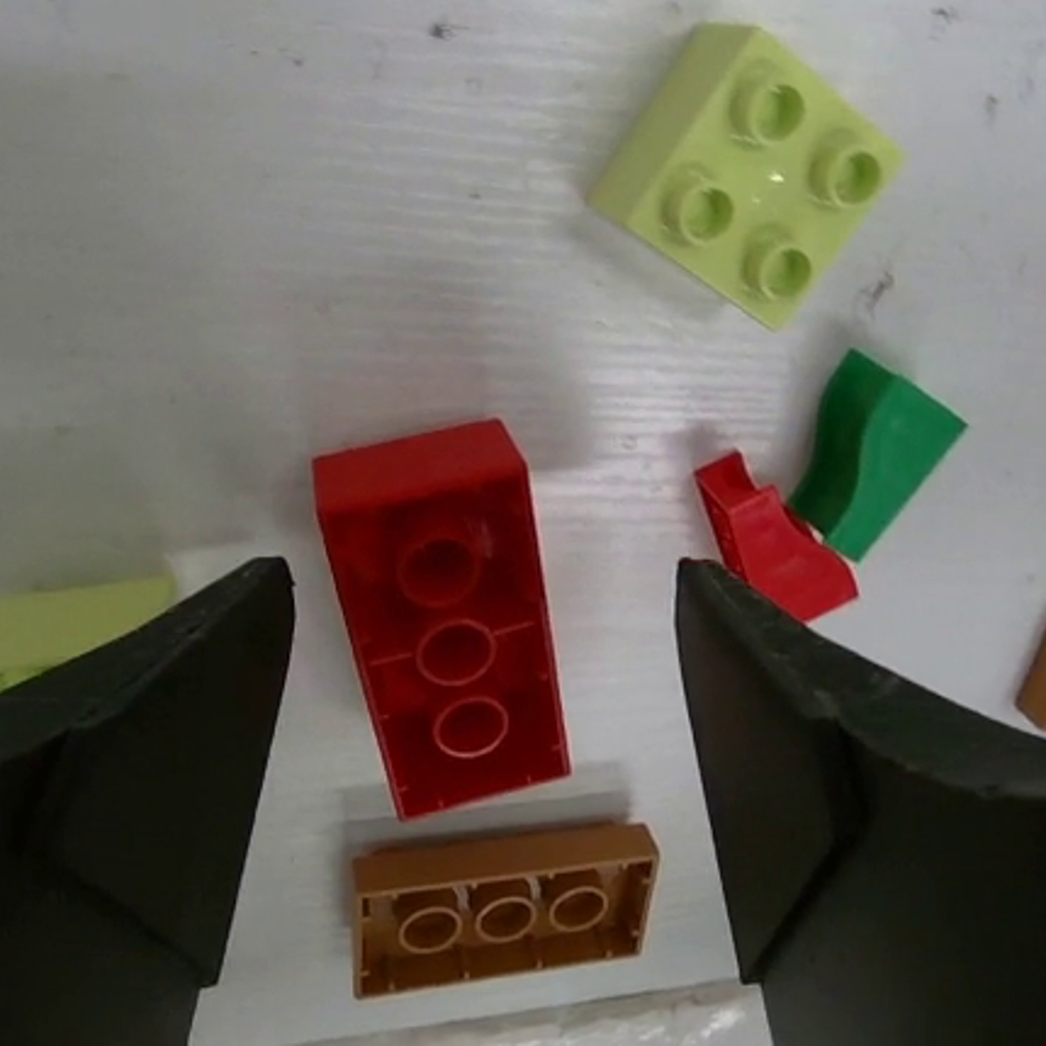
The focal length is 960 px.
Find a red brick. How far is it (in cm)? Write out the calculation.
Location: (443, 619)
Edges: (351, 641), (545, 595)
Size in the image = sqrt((545 - 351)**2 + (641 - 595)**2) = 199 px
True size ~ 3.1 cm
Depth = focal length * true size / size in the image = 960 * 3.1 / 199 = 15.0 cm
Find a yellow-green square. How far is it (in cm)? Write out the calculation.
Location: (745, 173)
Edges: (651, 101), (850, 237)
Size in the image = sqrt((850 - 651)**2 + (237 - 101)**2) = 241 px
True size ~ 3.6 cm
Depth = focal length * true size / size in the image = 960 * 3.6 / 241 = 14.3 cm
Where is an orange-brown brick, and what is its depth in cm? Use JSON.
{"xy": [507, 908], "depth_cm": 20.4}
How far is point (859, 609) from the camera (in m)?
0.201
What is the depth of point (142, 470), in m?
0.151
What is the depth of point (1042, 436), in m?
0.192
